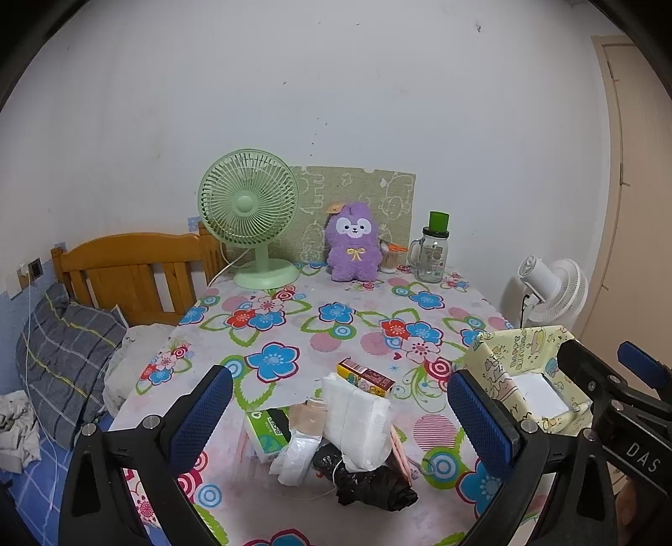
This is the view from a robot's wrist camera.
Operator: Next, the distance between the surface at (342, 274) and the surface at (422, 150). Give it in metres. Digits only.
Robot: 0.43
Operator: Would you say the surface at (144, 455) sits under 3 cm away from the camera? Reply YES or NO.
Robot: NO.
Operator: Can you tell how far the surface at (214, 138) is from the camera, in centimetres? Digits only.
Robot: 58
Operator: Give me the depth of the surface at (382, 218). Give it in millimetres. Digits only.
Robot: 727
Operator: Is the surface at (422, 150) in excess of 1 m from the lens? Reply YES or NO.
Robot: NO.
